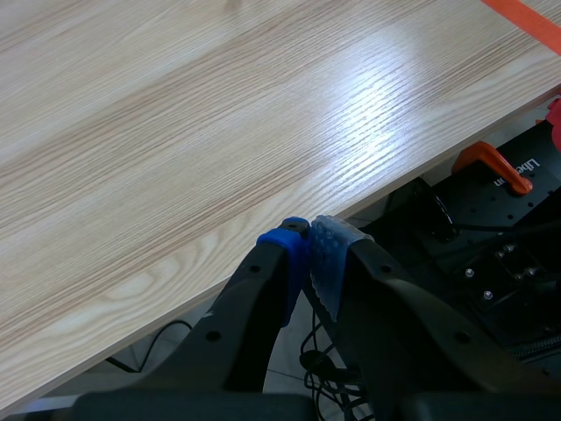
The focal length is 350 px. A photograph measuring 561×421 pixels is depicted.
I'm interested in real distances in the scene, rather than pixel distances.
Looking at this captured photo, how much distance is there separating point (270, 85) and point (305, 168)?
0.285 feet

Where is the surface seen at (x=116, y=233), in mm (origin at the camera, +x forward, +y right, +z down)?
(252, -123, 12)

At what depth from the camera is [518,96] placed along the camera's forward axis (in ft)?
0.775

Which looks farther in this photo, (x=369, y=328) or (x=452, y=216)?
(x=452, y=216)

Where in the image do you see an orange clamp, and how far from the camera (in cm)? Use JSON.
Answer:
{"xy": [492, 164], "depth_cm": 44.2}

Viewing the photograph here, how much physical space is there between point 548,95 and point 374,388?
0.255 metres

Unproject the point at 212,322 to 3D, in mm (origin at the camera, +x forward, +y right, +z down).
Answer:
(70, -14, 21)

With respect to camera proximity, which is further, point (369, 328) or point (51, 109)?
point (51, 109)

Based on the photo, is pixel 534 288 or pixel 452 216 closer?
pixel 534 288

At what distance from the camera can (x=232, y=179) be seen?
0.827ft

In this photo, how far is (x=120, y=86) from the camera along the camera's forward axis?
31.6cm

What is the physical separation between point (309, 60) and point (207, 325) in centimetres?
26.7

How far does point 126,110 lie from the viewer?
0.991ft

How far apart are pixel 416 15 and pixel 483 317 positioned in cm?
32.0

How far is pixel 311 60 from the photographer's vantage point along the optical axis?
0.285 metres

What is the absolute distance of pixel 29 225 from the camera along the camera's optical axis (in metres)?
0.270

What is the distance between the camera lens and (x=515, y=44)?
0.832 ft

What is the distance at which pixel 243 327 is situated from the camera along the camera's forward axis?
69mm
